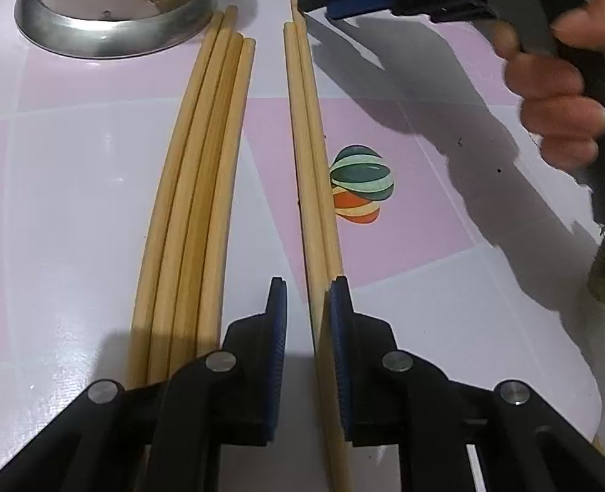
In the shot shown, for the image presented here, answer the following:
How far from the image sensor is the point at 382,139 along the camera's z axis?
18.9cm

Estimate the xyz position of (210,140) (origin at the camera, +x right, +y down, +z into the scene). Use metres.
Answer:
(-0.036, -0.041, 0.143)

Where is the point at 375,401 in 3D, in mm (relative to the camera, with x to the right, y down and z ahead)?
(15, 33, 75)

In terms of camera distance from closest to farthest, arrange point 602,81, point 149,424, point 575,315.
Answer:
point 149,424, point 602,81, point 575,315

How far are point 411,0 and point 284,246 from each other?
0.157m

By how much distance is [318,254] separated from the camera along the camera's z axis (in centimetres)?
14.1

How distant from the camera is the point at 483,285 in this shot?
0.171 metres

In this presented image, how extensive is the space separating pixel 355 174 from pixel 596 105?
109mm

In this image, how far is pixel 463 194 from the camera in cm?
19.4

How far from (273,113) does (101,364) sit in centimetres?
12.8

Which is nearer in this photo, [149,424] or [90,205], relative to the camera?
[149,424]

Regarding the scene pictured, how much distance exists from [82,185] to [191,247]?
0.048m

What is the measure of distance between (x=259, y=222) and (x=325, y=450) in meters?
0.086

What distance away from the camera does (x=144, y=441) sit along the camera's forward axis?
0.072 m

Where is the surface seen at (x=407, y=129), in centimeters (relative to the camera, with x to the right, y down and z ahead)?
(5.9, -6.4, 20.1)

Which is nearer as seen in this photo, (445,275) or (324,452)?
(324,452)

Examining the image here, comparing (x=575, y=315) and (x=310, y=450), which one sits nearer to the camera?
(x=310, y=450)

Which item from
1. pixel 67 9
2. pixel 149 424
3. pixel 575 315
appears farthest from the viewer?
pixel 575 315

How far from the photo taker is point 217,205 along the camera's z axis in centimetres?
13.4

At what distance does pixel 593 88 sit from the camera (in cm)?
10.2

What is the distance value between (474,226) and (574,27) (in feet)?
0.379

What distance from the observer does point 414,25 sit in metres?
0.267

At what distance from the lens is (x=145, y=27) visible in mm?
148
